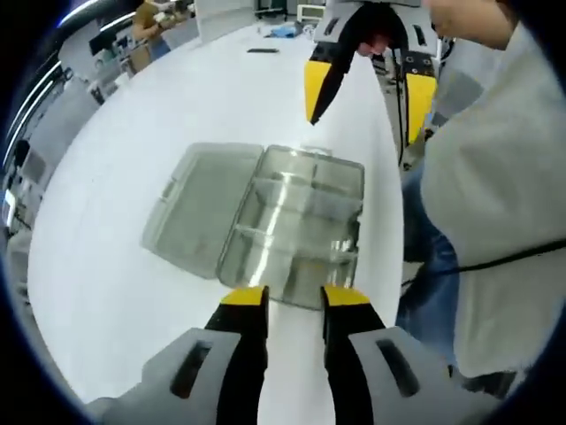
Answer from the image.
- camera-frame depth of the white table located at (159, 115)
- around 33 cm
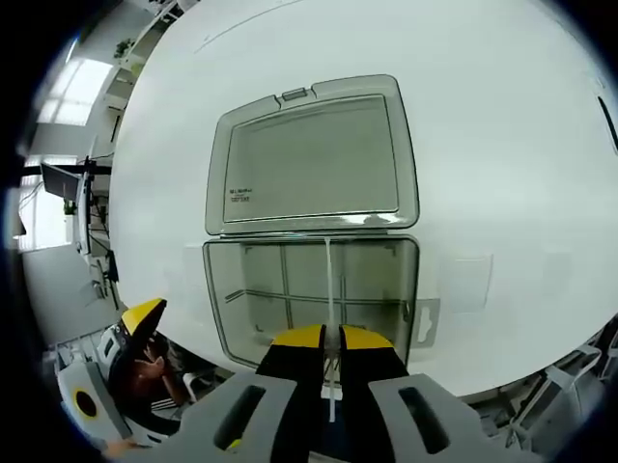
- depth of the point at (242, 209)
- around 16 cm
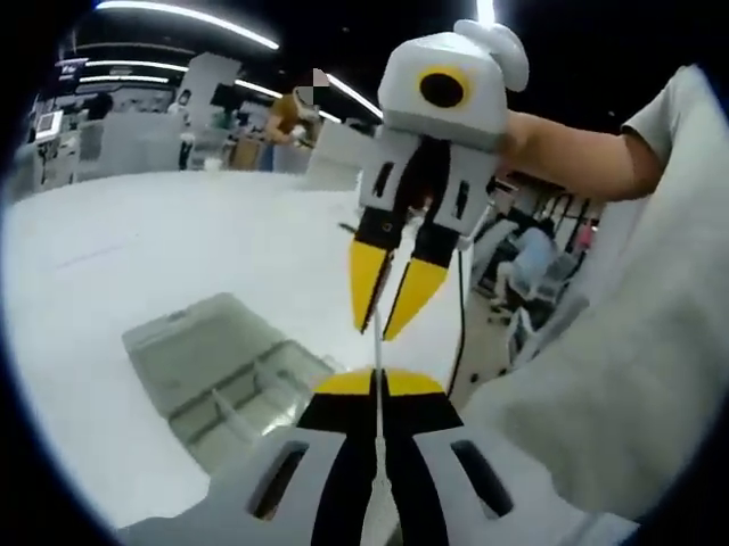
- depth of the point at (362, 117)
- around 427 cm
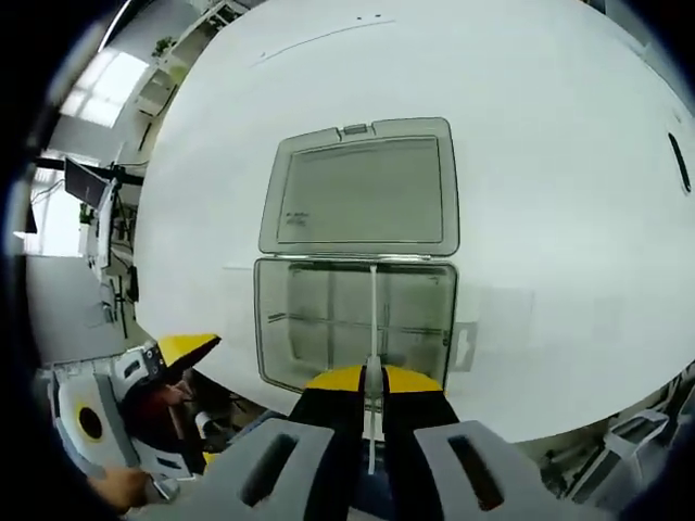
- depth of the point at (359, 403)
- around 7 cm
